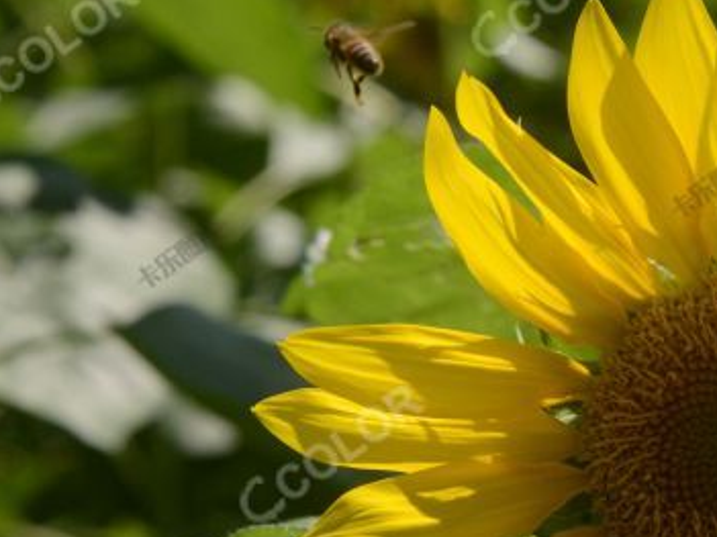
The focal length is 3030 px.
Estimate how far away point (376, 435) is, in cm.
52.6
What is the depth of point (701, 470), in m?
0.550
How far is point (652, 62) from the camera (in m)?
0.520
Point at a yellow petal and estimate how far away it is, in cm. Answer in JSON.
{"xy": [405, 435], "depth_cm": 52.9}
